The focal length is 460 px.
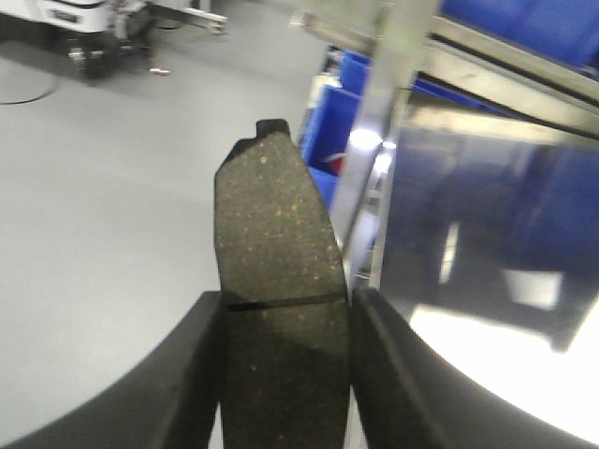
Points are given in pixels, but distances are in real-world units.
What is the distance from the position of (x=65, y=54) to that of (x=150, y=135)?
640mm

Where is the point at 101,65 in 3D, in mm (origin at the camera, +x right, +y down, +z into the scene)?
(-795, -594, 1970)

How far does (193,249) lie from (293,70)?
46.21 inches

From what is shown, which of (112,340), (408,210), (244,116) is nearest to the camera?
(408,210)

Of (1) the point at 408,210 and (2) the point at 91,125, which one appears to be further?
(2) the point at 91,125

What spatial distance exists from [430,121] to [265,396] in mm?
610

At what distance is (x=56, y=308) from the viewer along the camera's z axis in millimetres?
1223

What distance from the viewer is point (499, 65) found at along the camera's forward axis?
70.5cm

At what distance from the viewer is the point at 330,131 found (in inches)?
49.56

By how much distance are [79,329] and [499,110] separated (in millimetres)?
1092

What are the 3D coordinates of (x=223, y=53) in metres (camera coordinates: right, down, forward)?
(-0.316, -0.729, 2.231)

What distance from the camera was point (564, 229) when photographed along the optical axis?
539 millimetres

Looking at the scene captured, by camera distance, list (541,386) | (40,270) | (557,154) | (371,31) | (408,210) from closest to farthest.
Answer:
(541,386) → (408,210) → (557,154) → (371,31) → (40,270)

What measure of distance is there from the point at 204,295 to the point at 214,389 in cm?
2.8

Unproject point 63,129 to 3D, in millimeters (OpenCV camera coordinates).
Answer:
(-828, -276, 1704)

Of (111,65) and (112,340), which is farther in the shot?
(111,65)

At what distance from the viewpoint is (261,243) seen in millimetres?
125

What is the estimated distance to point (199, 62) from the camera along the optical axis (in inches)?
84.52

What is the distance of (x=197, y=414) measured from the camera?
84 millimetres

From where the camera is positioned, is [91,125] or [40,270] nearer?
[40,270]

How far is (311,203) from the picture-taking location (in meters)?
0.127

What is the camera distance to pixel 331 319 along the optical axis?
0.118 m
